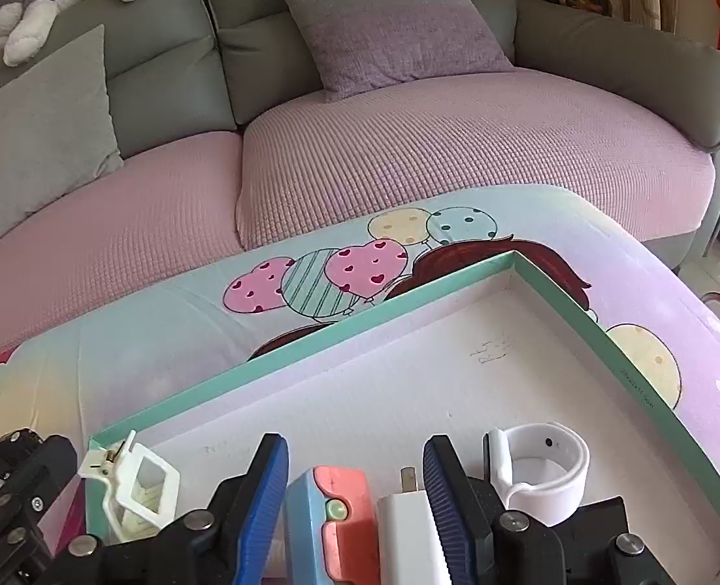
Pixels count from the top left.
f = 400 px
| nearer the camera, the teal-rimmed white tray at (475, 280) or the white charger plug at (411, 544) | The white charger plug. |
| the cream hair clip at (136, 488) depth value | 15.3 cm. |
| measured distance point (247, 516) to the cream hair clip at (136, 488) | 12.2 cm. |
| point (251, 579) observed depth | 6.4 cm. |
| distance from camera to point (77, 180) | 62.2 cm. |
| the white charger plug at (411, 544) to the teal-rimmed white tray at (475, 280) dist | 16.1 cm. |
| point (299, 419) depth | 21.1 cm. |
